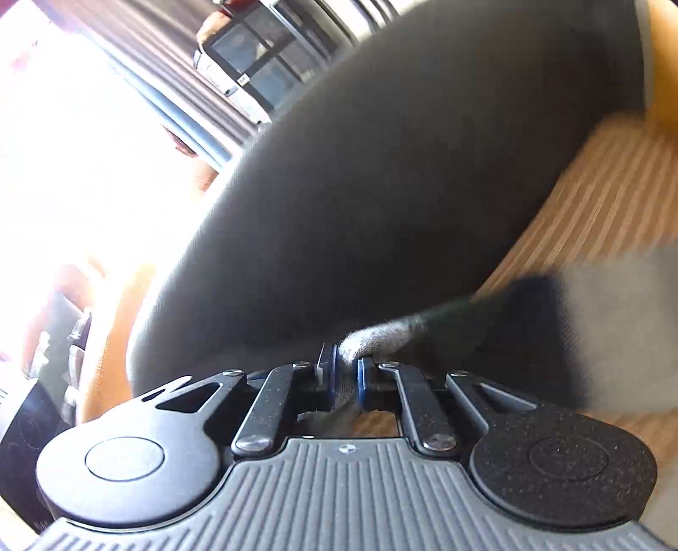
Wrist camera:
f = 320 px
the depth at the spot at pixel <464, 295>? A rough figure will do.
Roughly 30 cm from the viewpoint.
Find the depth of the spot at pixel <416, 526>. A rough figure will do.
Approximately 4 cm.
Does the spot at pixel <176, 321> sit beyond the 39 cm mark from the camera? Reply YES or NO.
NO
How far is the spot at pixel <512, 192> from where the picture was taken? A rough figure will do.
Roughly 28 cm.
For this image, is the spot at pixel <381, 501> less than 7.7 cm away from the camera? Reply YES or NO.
YES
